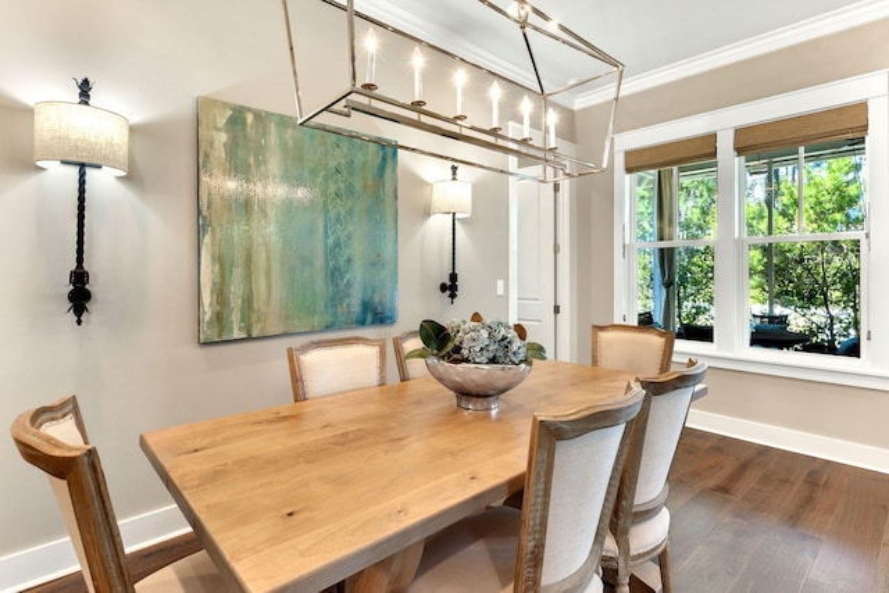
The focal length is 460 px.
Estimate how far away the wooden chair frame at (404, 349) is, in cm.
221.0
